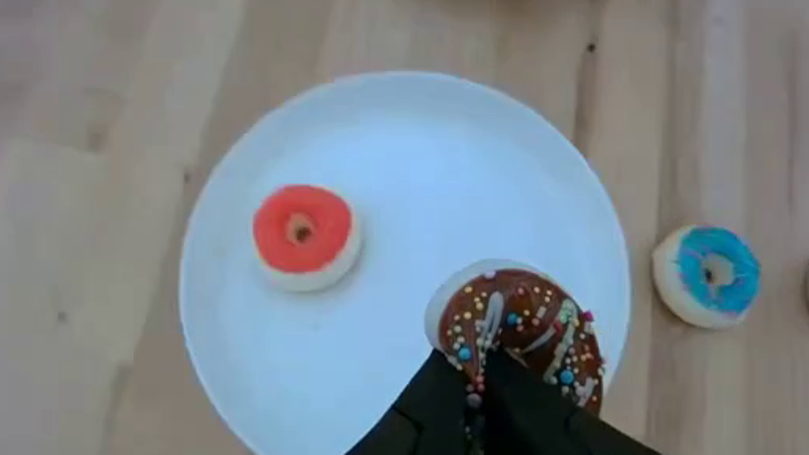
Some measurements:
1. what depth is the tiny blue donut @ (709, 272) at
25.0 cm.
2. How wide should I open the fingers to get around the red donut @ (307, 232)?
I'd estimate 4.8 cm.
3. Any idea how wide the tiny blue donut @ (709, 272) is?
It measures about 5.0 cm.
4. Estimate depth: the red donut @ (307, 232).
Roughly 23.6 cm.
